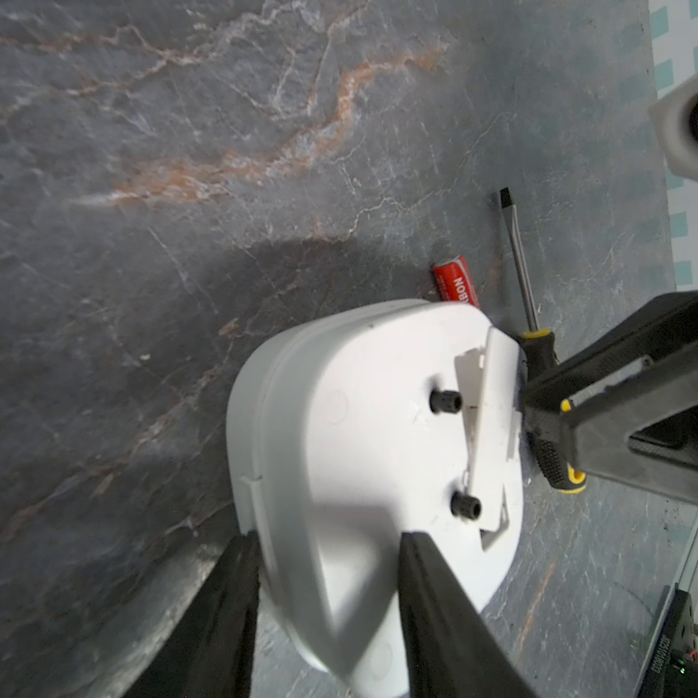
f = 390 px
Find the offset of the red battery from the fingertip point, expressed in the gripper frame. Measure in inches. A rough figure will do. Digits only. Count right and down and forward as positive.
Answer:
(+2, -1, +4)
